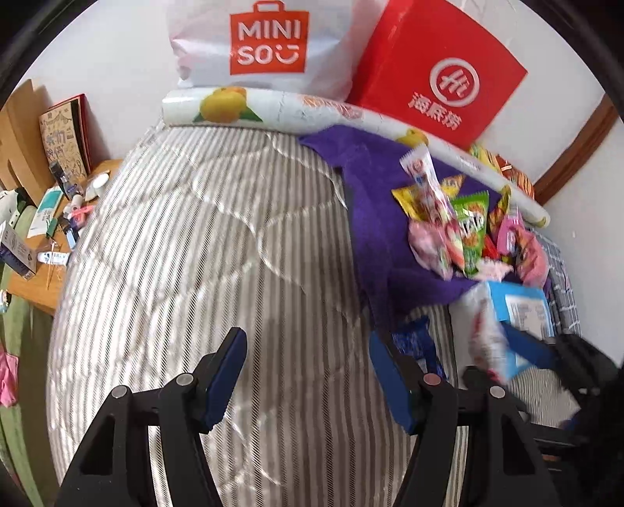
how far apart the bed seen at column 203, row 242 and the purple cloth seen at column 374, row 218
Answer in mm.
Approx. 136 mm

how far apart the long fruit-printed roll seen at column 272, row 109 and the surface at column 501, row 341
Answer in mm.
Approx. 322 mm

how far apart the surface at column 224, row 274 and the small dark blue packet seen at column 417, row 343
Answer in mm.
Approx. 159 mm

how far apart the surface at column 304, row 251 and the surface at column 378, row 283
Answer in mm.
Approx. 70 mm

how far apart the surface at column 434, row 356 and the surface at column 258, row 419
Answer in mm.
Approx. 141 mm

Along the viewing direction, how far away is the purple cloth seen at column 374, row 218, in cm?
Approx. 18.0 cm

